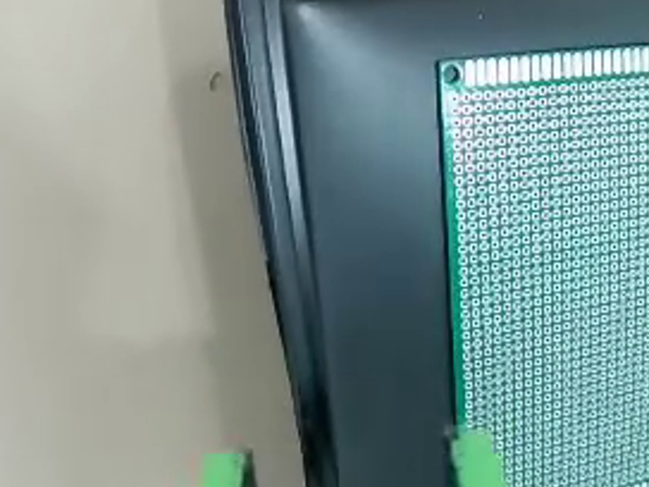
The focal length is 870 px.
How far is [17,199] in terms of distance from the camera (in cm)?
16.4

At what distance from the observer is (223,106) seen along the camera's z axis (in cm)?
16.8

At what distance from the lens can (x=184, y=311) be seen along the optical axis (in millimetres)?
177

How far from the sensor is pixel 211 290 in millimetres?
177

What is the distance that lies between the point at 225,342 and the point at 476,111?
0.07 m

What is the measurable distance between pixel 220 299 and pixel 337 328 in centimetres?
2.6

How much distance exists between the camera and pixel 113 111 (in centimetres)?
16.4

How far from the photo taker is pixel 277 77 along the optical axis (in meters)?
0.14

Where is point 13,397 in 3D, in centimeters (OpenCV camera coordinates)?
(-6.6, 3.2, 17.3)

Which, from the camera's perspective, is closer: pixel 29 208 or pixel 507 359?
pixel 29 208

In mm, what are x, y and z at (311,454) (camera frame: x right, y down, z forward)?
(-3, 40, 161)

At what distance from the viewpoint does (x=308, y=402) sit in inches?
6.22

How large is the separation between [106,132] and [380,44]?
0.06 meters

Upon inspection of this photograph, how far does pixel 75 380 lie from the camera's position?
17.5 cm

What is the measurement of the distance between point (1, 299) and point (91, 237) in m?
0.02

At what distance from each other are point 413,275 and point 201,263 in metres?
0.04

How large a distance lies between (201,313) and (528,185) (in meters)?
0.08

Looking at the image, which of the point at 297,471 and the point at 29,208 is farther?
the point at 297,471

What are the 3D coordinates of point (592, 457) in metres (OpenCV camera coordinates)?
(0.068, 0.055, 0.209)

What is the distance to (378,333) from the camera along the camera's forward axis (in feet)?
0.61
